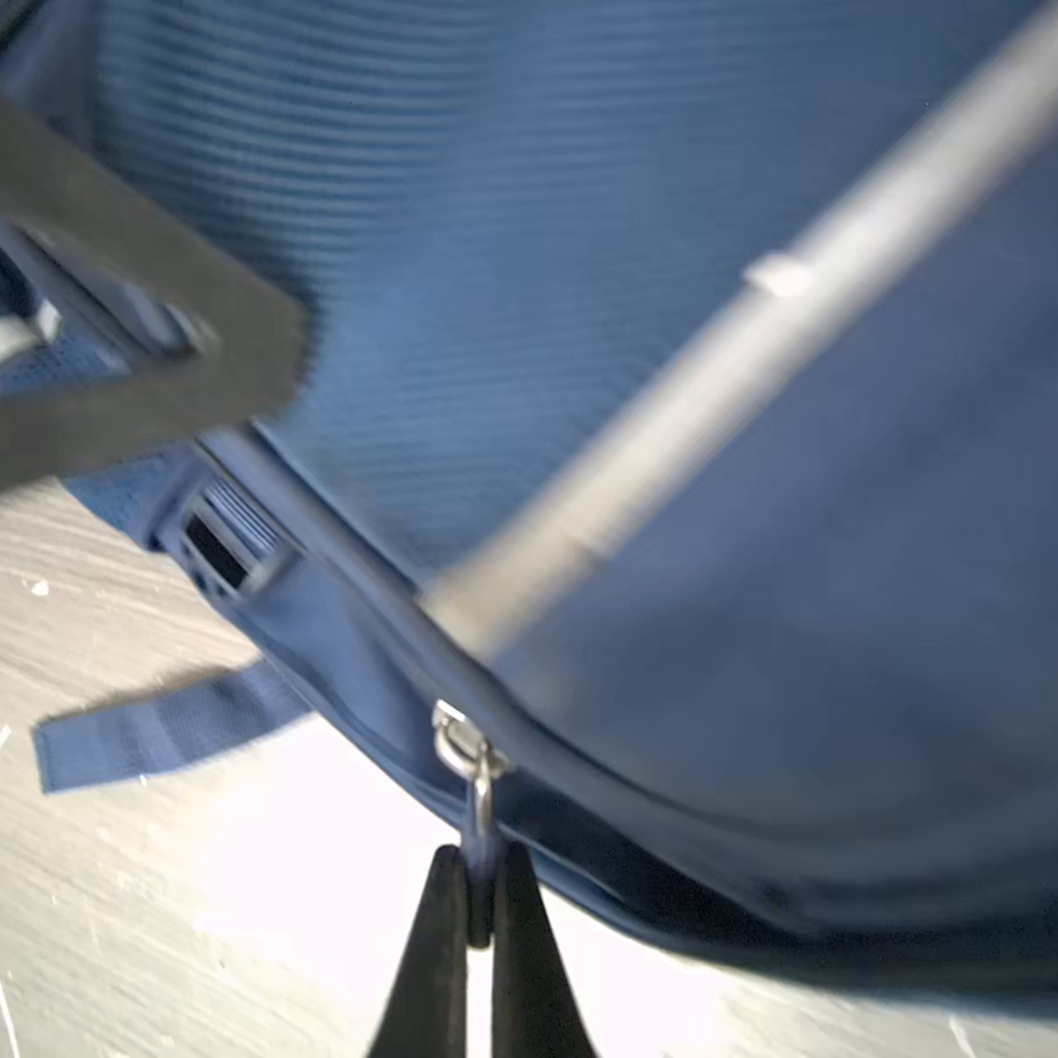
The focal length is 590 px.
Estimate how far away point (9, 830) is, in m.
0.23
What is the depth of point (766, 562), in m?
0.08
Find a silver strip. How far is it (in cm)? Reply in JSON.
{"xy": [814, 284], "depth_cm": 7.7}
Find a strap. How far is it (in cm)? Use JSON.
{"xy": [150, 736], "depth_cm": 21.2}
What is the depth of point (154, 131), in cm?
8.4
